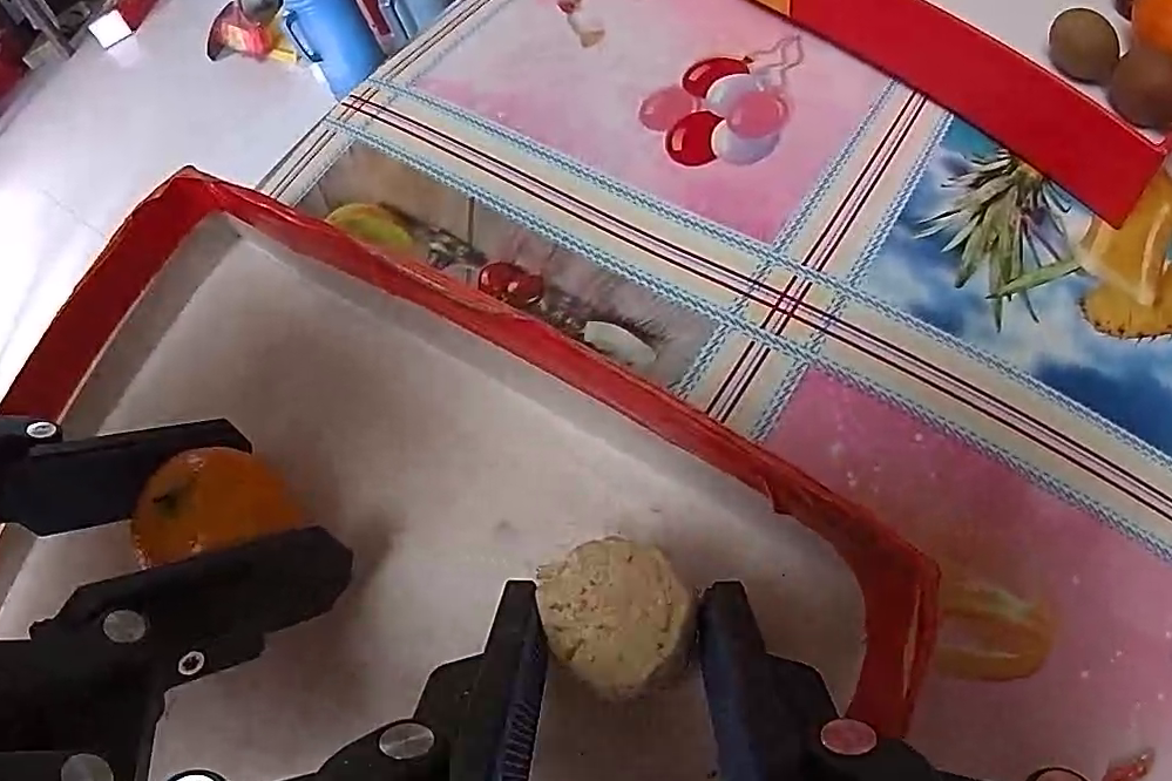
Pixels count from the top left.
1. From this vantage point, how far off is the beige chunk at (x=612, y=603)? In inches, please. Round it.
The beige chunk at (x=612, y=603) sits about 4 inches away.
2. Ignore everything else; how wide is the beige chunk at (x=612, y=603)? In inches, please. Round it.
I'd put it at 1 inch.
3. Camera distance of the orange at (x=209, y=497)? In inches, please. Round it.
5 inches or so.
4. Let me check the distance from the orange at (x=209, y=497) to the beige chunk at (x=612, y=603). In inches, please. Round it.
I'd say 3 inches.
